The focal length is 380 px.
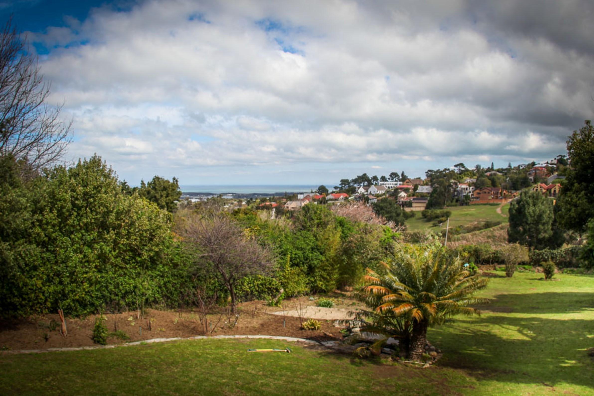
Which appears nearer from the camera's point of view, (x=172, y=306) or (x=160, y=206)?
(x=172, y=306)

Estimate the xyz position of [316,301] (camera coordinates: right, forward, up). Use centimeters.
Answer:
(95, 1830, -495)

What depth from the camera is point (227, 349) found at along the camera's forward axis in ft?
32.6

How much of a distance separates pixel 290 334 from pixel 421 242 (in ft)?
52.5

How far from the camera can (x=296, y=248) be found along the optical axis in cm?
1930

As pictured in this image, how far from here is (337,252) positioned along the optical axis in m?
20.3

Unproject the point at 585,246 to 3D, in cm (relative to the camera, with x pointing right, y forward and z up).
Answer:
(882, 1165, -148)

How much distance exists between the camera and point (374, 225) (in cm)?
2294

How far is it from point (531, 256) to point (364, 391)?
1207 inches

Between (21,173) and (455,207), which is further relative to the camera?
(455,207)

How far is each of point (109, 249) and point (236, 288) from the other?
570cm

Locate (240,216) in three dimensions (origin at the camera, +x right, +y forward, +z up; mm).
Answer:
(-3727, 24969, -1234)

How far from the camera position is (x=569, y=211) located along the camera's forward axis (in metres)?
13.6

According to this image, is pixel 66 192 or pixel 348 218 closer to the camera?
pixel 66 192

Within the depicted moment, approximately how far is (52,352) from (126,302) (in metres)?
4.27

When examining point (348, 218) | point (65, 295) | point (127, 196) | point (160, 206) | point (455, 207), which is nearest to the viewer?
point (65, 295)

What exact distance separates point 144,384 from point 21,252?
6371 mm

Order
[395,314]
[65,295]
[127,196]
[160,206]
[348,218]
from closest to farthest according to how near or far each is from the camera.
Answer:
[395,314], [65,295], [127,196], [348,218], [160,206]

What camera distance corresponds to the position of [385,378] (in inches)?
333

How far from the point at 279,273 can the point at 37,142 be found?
11.3 m

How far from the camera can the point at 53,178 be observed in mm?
12922

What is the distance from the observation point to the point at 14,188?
33.6 feet

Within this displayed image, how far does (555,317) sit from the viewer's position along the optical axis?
1450 cm
